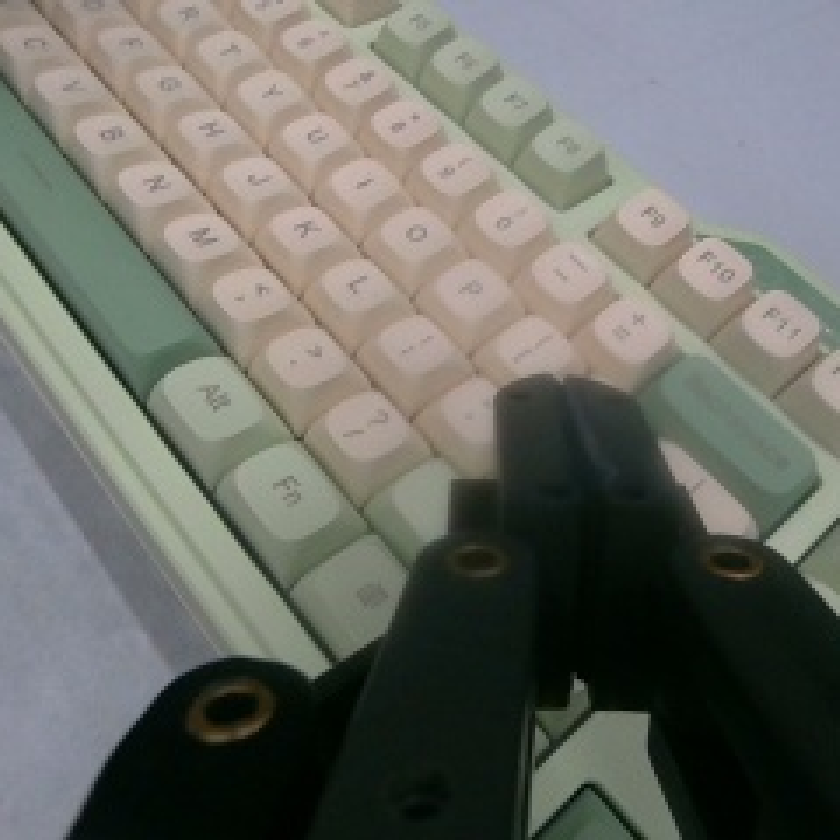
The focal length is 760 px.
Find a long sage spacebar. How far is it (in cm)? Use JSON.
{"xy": [124, 302], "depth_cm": 14.6}
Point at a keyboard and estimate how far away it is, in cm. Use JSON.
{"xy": [281, 218], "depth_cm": 16.3}
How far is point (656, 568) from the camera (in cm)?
7.7
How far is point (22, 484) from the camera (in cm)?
15.1
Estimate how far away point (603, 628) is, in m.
0.078
